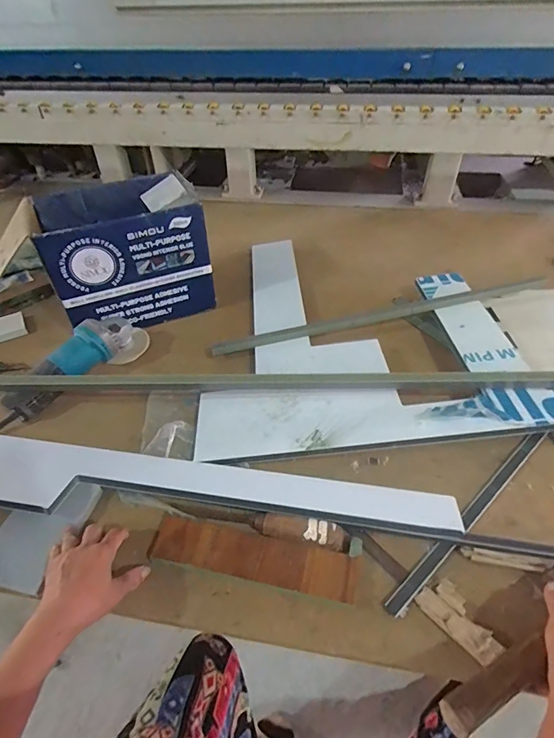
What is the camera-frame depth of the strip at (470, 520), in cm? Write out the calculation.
Edges: (541, 434), (388, 613)
Actual span across the view ≈ 32.7 cm
Span in pixels = √((541 - 388)² + (613 - 434)²) = 235 px
Focal length ≈ 410 px
Depth = focal length × actual span / span in pixels = 410 × 32.7 / 235 = 57.1 cm
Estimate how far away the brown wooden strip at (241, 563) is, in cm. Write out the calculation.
Edges: (155, 533), (356, 580)
Actual span across the view ≈ 26.3 cm
Span in pixels = √((356 - 155)² + (580 - 533)²) = 206 px
Depth = focal length × actual span / span in pixels = 410 × 26.3 / 206 = 52.3 cm
